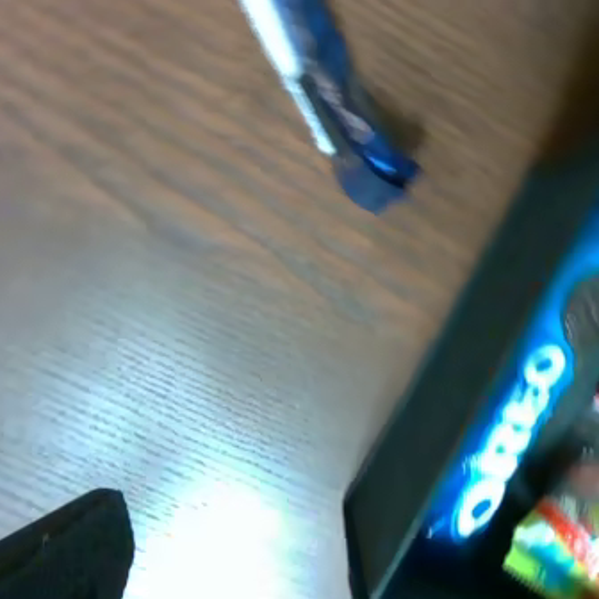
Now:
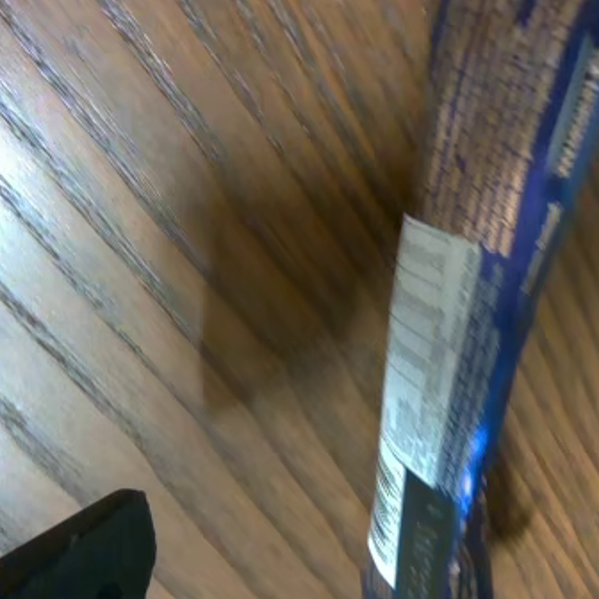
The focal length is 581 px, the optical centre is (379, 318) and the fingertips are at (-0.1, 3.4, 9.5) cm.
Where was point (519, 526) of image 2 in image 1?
[420, 137]
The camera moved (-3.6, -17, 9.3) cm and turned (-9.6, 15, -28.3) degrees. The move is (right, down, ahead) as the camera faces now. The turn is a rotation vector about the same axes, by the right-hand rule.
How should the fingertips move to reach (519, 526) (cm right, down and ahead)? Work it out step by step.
Same point in image 1: (420, 137)
Lens distortion: small
Without the rotation = (420, 137) rotated by (9.6, -15, 28.3) degrees = (382, 35)
Disparity in y = 35 - 526 = -491 px
Pixels from centre = 35 - 318 = -283 px
Depth = (focal length * move down - pixels from centre * move ahead) / disparity = (581 * (-17) - (-283) * 9.3) / (-491) = (-9877 - (-2631.9)) / (-491) = -7245.1 / (-491) = 14.8 cm
Right of the camera = (x - centre x) * depth / focal length = (519 - 379) * 14.8 / 581 = 3.6 cm
Down from the camera = (y - centre y) * depth / focal length = (526 - 318) * 14.8 / 581 = 5.3 cm
From the fingertips = (right, down, depth) - fingertips = (3.6, 5.3, 14.8) - (-0.1, 3.4, 9.5) = (3.7, 1.9, 5.3) cm
Would closing now pinch that exact spot? no
